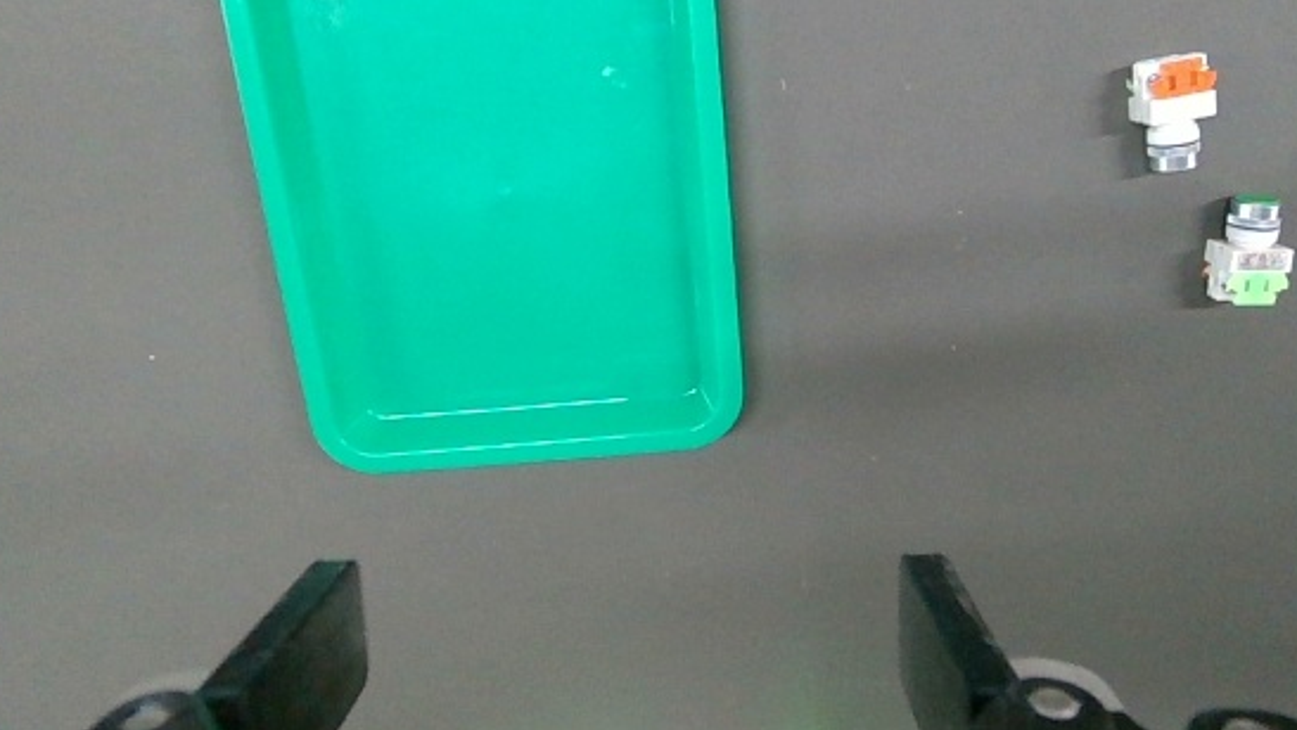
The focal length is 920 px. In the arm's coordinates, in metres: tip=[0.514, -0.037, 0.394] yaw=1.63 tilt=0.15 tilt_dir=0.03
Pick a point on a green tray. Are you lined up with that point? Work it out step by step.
Green tray: pixel (477, 65)
Where the gripper would land: (678, 216)
Error right in the picture ~ -0.113 m
Error up in the picture ~ 0.091 m
Picture right, in the arm's axes = (cos(yaw), sin(yaw)) = (cos(1.63), sin(1.63)) = (-0.059, 0.998)
Picture up, in the arm's axes = (-sin(yaw), cos(yaw)) = (-0.998, -0.059)
Move = error right * picture right + error up * picture up = -0.113 * (-0.059, 0.998) + 0.091 * (-0.998, -0.059) = (-0.084, -0.118) m
New position = tip + move = (0.514, -0.037) + (-0.084, -0.118) = (0.430, -0.155) m
Distance to move = sqrt((-0.084)**2 + (-0.118)**2) = 0.145 m
Lined up (within 0.02 m)? 0.145 >= 0.02, so no
